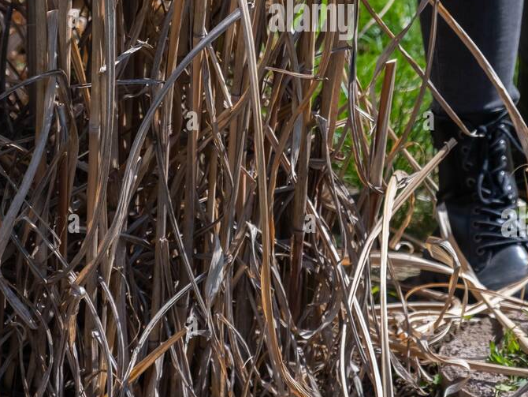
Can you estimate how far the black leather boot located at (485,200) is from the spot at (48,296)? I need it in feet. 2ft.
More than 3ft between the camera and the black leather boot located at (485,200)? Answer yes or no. Yes.
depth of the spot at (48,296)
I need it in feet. 4ft.
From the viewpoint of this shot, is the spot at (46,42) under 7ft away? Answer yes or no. Yes.
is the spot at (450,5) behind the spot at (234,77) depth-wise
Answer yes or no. Yes.
